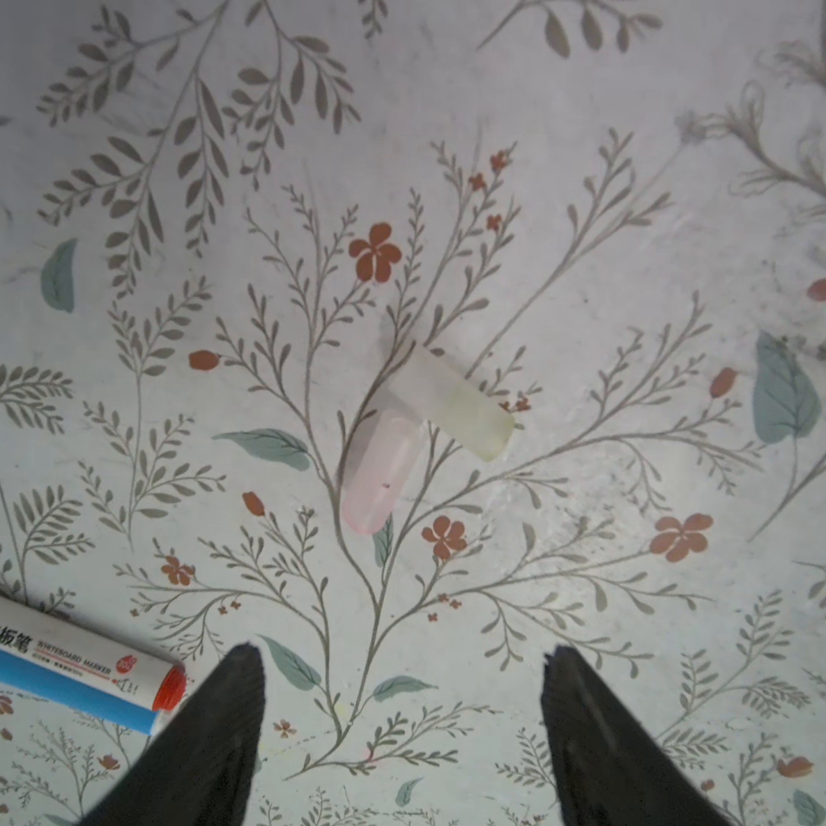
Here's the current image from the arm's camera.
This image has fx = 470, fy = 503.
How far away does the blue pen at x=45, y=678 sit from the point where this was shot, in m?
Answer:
0.194 metres
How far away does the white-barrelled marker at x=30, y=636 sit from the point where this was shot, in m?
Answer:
0.187 metres
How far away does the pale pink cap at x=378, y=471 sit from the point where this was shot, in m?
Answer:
0.147 metres
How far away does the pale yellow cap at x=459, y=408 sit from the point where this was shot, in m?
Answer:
0.137 metres
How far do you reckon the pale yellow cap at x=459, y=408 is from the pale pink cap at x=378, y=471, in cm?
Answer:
3.2 centimetres
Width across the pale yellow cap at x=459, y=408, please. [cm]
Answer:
1.6 centimetres
